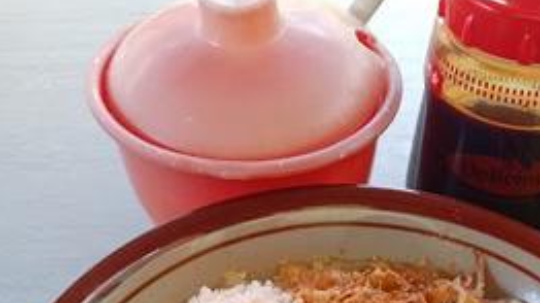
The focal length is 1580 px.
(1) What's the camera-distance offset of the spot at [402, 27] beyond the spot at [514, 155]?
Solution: 0.165 metres
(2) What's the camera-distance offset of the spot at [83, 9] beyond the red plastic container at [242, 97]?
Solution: 0.176 metres
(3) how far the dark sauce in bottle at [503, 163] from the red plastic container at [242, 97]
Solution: 0.088 metres
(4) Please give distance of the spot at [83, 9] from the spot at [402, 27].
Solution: 0.136 metres
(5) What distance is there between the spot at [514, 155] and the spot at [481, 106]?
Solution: 0.019 metres
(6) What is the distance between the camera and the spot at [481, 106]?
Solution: 0.509 metres
